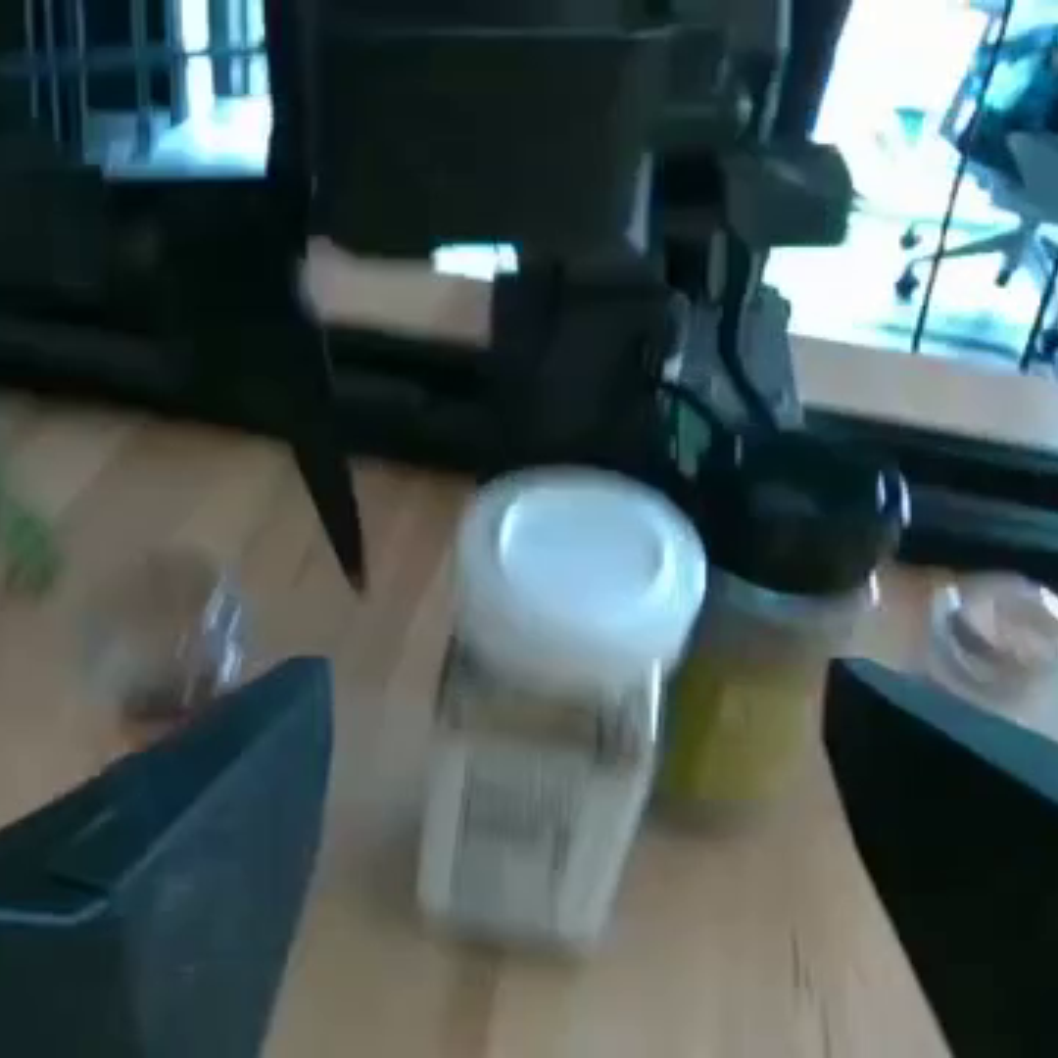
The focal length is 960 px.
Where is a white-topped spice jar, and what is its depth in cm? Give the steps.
Location: (551, 706)
Opposite edges: (439, 691), (658, 718)
Span in the image = √((658 - 439)² + (718 - 691)²) = 221 px
Physical span ≈ 4.1 cm
Depth = focal length × physical span / span in the image = 960 × 4.1 / 221 = 17.8 cm
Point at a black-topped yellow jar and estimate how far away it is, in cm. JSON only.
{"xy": [771, 648], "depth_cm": 20.9}
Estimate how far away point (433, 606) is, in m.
0.310
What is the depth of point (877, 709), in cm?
9.3
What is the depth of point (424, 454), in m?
0.367
